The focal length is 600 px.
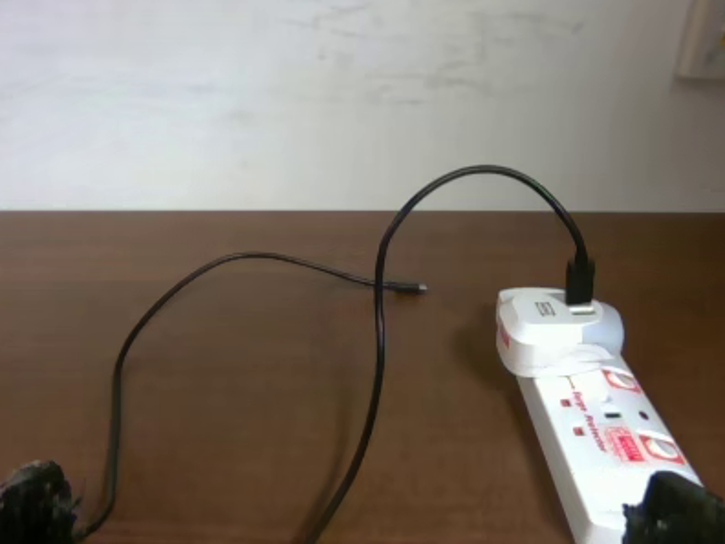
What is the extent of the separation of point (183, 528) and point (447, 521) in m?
0.129

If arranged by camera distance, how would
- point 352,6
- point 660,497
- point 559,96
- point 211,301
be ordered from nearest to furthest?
point 660,497
point 211,301
point 352,6
point 559,96

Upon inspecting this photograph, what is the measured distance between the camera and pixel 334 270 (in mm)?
517

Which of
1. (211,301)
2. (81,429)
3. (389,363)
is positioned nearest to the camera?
(81,429)

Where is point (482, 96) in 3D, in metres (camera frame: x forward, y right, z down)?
(0.573, 0.115, -0.169)

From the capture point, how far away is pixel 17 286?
48.6 cm

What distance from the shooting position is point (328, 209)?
0.628 meters

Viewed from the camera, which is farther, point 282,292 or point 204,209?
point 204,209

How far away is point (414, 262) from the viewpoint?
20.86 inches

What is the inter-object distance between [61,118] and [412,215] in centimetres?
36.0

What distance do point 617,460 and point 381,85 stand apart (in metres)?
0.399

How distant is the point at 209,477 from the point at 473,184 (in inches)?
16.32

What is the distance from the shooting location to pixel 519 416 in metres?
0.359

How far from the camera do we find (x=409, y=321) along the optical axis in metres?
0.449

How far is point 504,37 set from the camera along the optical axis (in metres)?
0.547

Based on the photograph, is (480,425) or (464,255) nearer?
(480,425)

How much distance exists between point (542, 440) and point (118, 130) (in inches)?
19.06

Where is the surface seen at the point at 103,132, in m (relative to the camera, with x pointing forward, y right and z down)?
(0.584, -0.255, -0.137)

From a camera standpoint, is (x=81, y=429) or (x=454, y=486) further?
(x=81, y=429)

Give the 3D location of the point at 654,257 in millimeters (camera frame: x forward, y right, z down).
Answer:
(547, 269, -13)

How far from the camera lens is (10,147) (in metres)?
0.588

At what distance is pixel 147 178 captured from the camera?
607 millimetres

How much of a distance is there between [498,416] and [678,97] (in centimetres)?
40.4
